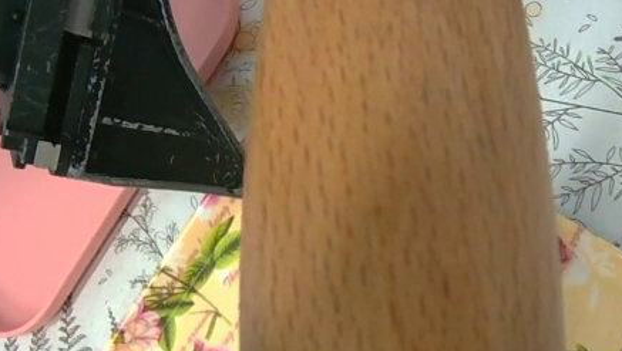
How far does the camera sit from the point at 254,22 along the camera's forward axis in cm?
33.7

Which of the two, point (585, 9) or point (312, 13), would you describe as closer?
point (312, 13)

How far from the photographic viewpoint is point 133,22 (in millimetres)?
241

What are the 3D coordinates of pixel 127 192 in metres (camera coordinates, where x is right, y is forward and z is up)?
(-0.089, 0.325, -0.009)

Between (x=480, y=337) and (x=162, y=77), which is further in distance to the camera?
(x=162, y=77)

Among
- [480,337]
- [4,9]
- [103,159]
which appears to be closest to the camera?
[480,337]

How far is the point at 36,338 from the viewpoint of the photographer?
13.26 inches

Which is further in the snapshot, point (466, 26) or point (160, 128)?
point (160, 128)

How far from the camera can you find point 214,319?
0.285 m

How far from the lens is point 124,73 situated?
24.5 cm

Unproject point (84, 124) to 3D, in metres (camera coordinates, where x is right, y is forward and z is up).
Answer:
(-0.079, 0.238, 0.017)

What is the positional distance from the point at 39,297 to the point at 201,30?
0.535 feet

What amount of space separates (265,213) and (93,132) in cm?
19.8

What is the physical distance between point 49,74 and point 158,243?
0.393 ft

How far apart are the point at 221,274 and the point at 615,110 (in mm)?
186

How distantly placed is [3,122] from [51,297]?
12.0cm

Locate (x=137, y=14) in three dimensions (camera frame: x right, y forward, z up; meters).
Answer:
(-0.061, 0.241, 0.057)

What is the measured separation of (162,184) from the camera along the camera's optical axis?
0.265 m

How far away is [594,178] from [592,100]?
33mm

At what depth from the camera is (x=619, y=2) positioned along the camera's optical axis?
244 millimetres

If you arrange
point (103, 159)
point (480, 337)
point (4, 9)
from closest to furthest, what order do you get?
1. point (480, 337)
2. point (4, 9)
3. point (103, 159)

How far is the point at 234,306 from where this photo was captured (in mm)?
291

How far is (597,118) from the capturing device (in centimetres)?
23.3
